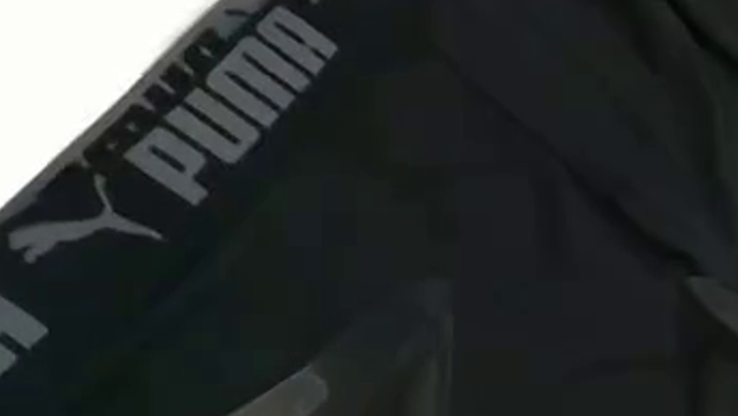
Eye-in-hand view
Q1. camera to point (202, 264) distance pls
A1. Maybe 224 millimeters.

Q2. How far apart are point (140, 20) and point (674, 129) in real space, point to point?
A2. Around 225 millimeters.

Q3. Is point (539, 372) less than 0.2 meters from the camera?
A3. nope

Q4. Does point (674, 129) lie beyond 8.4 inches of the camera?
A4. yep

